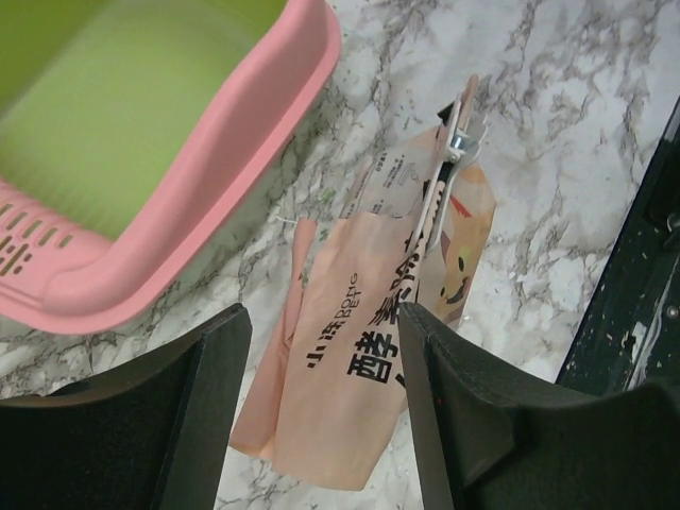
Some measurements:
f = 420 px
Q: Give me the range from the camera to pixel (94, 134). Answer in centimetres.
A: about 39.7 centimetres
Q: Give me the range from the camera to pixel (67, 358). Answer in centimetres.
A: about 35.2 centimetres
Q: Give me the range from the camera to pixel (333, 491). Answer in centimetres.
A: about 35.2 centimetres
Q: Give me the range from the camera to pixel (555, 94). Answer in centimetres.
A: about 47.6 centimetres
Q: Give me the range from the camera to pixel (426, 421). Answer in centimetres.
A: about 10.6 centimetres
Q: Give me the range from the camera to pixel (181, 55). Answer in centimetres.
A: about 42.7 centimetres
